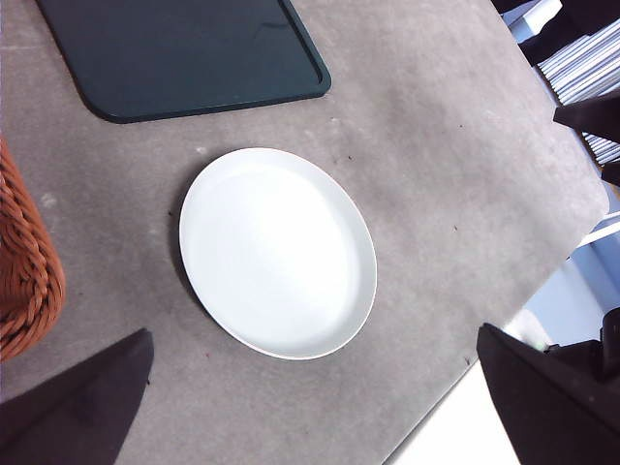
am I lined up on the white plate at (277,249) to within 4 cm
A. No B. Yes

A

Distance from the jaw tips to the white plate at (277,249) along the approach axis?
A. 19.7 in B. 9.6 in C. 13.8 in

B

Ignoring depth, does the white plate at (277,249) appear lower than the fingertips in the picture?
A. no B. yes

A

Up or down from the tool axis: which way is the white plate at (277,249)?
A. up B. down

B

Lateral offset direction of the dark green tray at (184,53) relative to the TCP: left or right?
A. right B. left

B

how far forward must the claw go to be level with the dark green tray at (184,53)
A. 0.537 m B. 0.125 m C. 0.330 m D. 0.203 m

C

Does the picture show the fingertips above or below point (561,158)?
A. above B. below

B

